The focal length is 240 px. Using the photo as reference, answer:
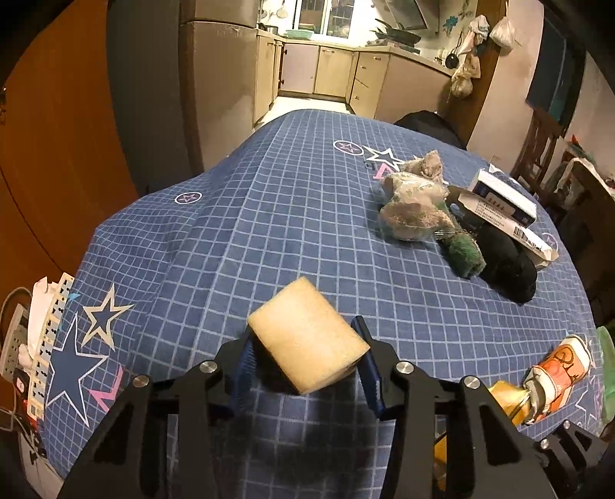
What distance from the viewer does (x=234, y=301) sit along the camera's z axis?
132 mm

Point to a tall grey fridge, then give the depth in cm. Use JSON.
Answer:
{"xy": [215, 77], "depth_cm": 55.2}

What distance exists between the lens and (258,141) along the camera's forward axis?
0.276 metres

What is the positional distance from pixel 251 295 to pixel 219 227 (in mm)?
66

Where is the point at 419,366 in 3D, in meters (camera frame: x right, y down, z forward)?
(0.066, 0.061, 0.117)

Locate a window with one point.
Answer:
[327, 17]

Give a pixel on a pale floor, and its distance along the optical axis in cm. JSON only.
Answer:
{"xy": [307, 103], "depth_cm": 222.8}

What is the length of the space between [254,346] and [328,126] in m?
0.350

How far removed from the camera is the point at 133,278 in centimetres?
18.8

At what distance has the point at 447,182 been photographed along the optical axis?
267 mm

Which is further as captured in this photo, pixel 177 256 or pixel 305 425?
pixel 177 256

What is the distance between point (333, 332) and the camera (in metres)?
0.086

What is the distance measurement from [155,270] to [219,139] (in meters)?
0.748

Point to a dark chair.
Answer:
(538, 141)

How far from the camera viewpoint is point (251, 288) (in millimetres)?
139

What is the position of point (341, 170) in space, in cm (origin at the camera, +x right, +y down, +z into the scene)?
(3.7, -9.8, 23.7)

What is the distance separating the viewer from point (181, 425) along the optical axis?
46 millimetres

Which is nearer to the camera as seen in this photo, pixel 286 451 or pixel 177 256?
pixel 286 451

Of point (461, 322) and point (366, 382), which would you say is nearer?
point (366, 382)

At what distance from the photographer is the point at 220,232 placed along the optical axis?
0.543ft

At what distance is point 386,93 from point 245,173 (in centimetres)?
149.8
